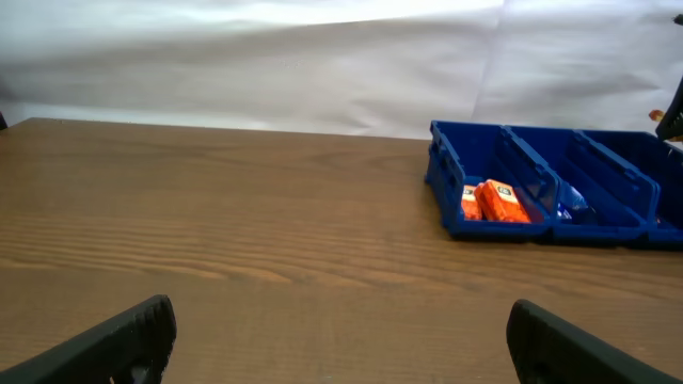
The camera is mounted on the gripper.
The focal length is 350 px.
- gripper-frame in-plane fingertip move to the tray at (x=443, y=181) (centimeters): right 10.9, down 9.6
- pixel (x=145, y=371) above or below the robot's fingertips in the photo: below
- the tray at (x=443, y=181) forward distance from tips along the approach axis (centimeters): 30.7
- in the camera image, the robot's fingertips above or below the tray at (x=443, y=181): below
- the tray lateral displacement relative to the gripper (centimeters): right 10.9
